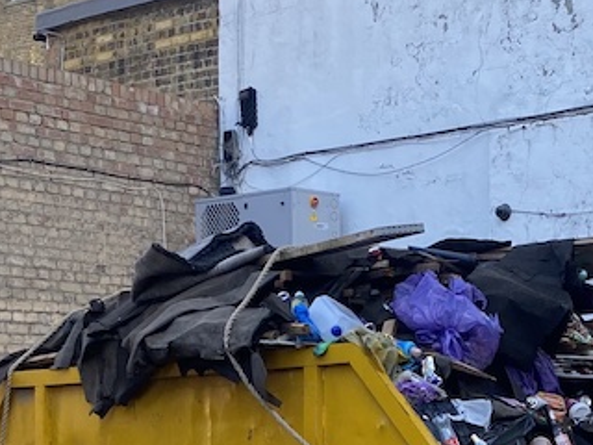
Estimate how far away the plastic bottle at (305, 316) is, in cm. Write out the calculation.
Edge pixels: (296, 291), (312, 340)
Physical span ≈ 20.7 cm
Span in the image = √((312 − 296)² + (340 − 291)²) = 52 px
Focal length ≈ 1320 px
Depth = focal length × physical span ÷ span in the image = 1320 × 20.7 ÷ 52 = 525.5 cm
